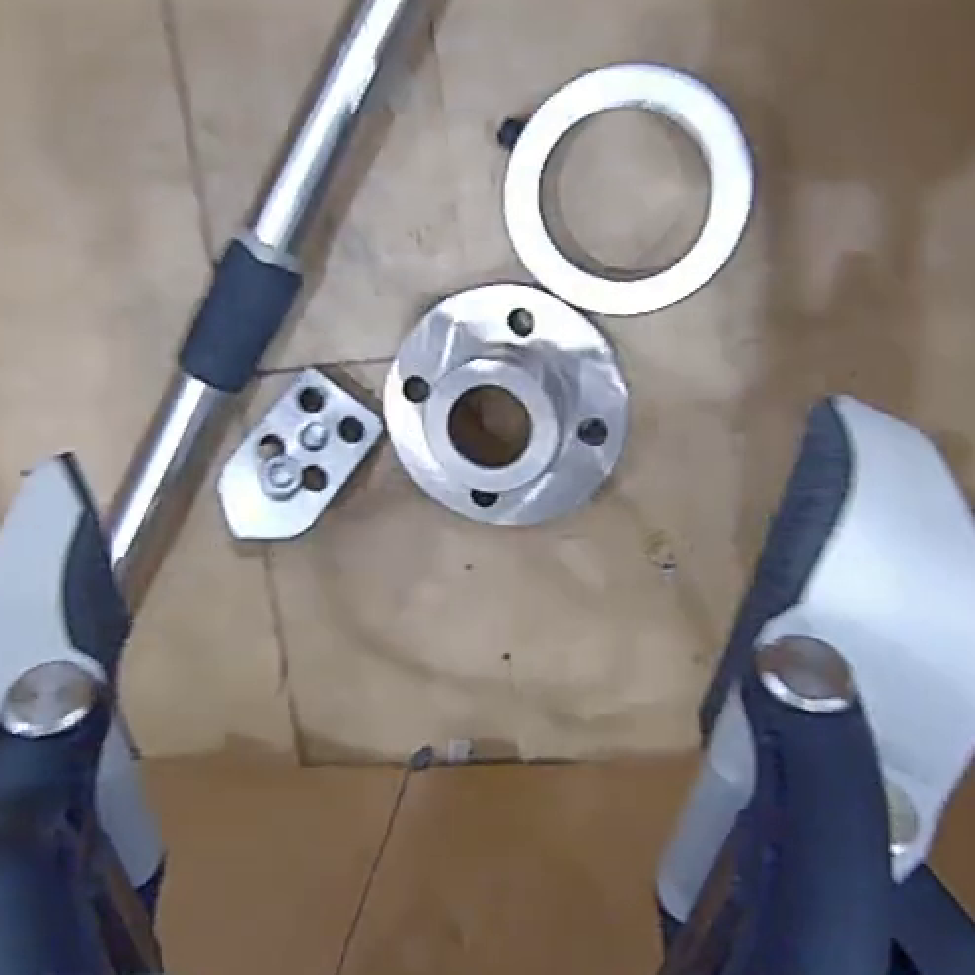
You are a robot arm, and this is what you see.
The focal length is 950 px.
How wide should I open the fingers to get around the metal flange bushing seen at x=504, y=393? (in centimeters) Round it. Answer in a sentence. The metal flange bushing seen at x=504, y=393 is roughly 5 cm across.
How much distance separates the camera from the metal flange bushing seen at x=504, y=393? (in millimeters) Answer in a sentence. The metal flange bushing seen at x=504, y=393 lies at roughly 223 mm from the camera.
